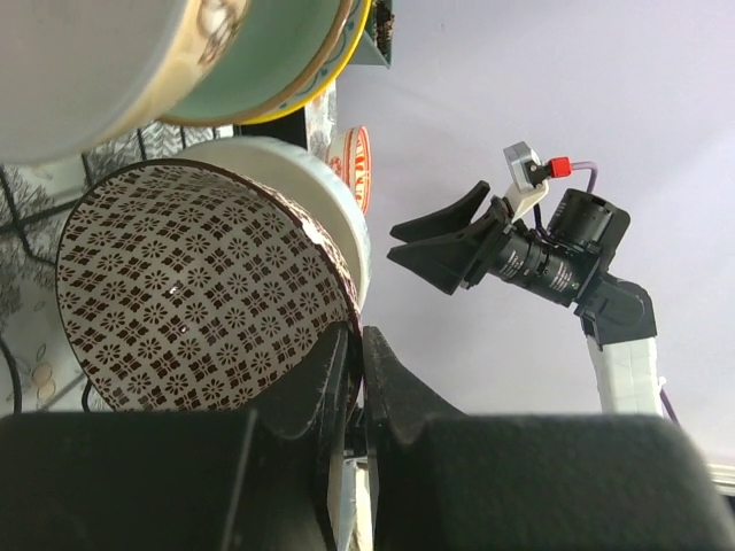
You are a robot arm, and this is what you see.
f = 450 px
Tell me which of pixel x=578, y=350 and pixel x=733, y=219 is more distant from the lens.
Of pixel x=578, y=350 and pixel x=733, y=219, the camera is farther from pixel x=578, y=350.
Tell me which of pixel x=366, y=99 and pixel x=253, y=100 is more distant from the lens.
Of pixel x=366, y=99 and pixel x=253, y=100, the camera is farther from pixel x=366, y=99.
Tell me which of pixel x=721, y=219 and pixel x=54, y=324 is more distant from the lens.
Of pixel x=721, y=219 and pixel x=54, y=324, the camera is farther from pixel x=721, y=219.
